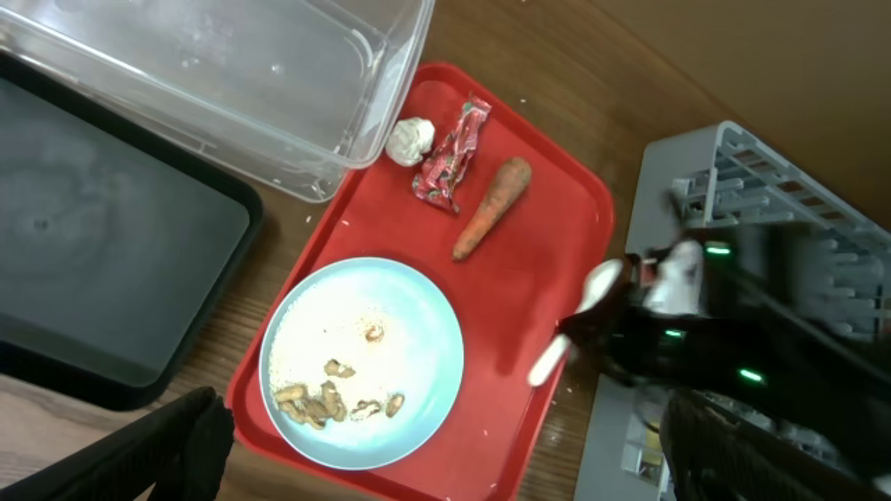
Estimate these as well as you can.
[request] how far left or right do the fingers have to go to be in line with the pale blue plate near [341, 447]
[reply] 9.2 cm to the left
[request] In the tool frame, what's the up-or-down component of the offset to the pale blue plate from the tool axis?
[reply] 25.4 cm down
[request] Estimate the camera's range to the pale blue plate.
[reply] About 39.3 cm
